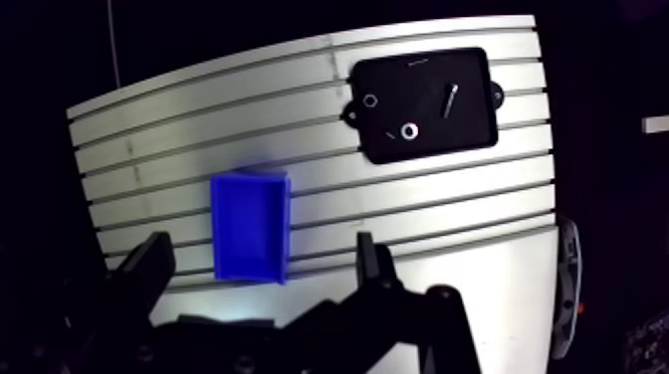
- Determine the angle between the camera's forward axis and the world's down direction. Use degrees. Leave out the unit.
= 11
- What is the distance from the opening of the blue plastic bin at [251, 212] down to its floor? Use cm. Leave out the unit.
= 7.3
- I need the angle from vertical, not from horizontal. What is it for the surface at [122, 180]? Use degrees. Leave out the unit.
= 90
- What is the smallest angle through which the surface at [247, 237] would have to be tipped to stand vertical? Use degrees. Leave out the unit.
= 87
